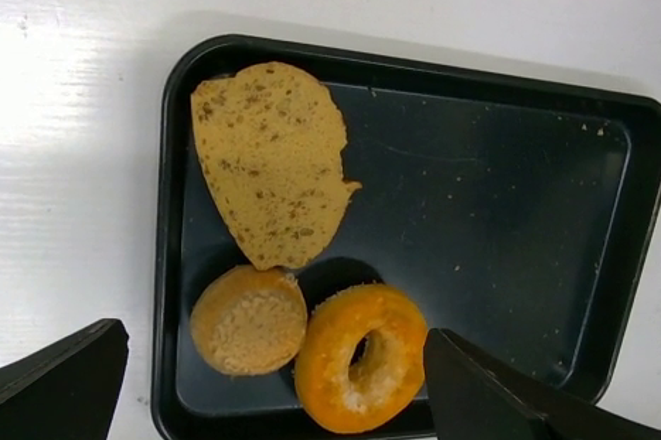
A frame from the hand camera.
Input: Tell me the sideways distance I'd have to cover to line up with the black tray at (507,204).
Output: 14.9 cm right
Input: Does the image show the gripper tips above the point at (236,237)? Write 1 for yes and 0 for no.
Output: 0
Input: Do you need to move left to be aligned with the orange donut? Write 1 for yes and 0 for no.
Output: 0
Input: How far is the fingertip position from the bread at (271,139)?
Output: 16.7 cm
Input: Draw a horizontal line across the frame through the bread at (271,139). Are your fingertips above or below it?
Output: below
